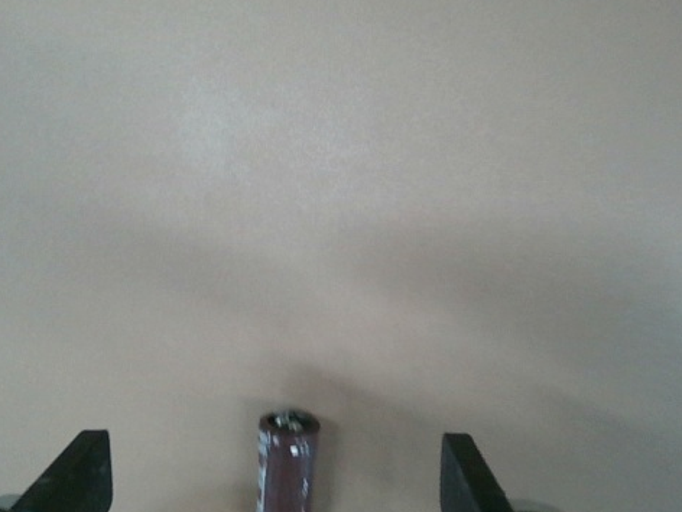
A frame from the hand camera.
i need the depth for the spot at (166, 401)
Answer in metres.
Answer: 0.290
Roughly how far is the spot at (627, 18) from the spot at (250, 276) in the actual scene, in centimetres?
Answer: 20.5
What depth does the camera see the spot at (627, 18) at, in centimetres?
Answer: 24.4
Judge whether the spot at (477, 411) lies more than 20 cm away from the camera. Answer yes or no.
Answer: yes
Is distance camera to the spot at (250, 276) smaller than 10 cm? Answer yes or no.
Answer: no
